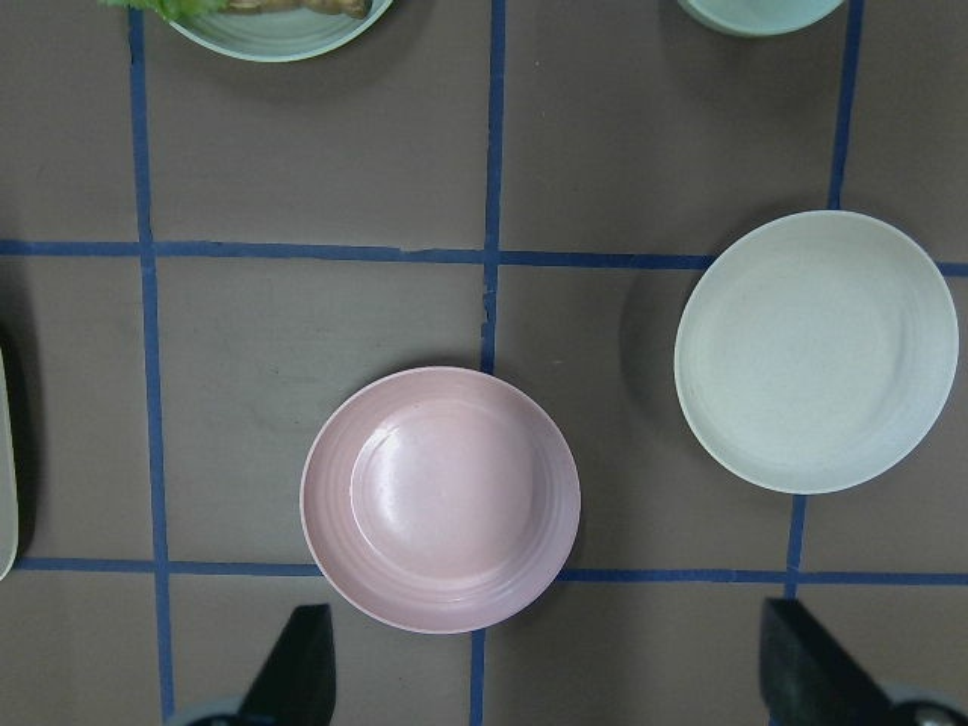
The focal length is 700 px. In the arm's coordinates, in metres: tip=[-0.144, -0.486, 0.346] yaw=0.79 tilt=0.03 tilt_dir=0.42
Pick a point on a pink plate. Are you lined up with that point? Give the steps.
Pink plate: pixel (442, 499)
Where the gripper would land: (496, 386)
Offset right in the image: about -0.042 m
Offset up in the image: about -0.087 m
Image right, in the arm's axes = (cos(yaw), sin(yaw)) = (cos(0.79), sin(0.79)) = (0.704, 0.710)
Image up, in the arm's axes = (-sin(yaw), cos(yaw)) = (-0.710, 0.704)
Move = offset right * image right + offset up * image up = -0.042 * (0.704, 0.710) + (-0.087) * (-0.710, 0.704) = (0.032, -0.091) m
New position = tip + move = (-0.144, -0.486) + (0.032, -0.091) = (-0.112, -0.577) m
Length of the move = sqrt(0.032^2 + (-0.091)^2) = 0.096 m
Lined up (within 0.02 m)? 0.096 >= 0.02, so no
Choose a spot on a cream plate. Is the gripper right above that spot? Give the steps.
Cream plate: pixel (819, 336)
Where the gripper would land: (496, 386)
Offset right in the image: about 0.236 m
Offset up in the image: about 0.031 m
Image right, in the arm's axes = (cos(yaw), sin(yaw)) = (cos(0.79), sin(0.79)) = (0.704, 0.710)
Image up, in the arm's axes = (-sin(yaw), cos(yaw)) = (-0.710, 0.704)
Move = offset right * image right + offset up * image up = 0.236 * (0.704, 0.710) + 0.031 * (-0.710, 0.704) = (0.144, 0.189) m
New position = tip + move = (-0.144, -0.486) + (0.144, 0.189) = (0.000, -0.297) m
Length of the move = sqrt(0.144^2 + 0.189^2) = 0.238 m
Lined up (within 0.02 m)? 0.238 >= 0.02, so no
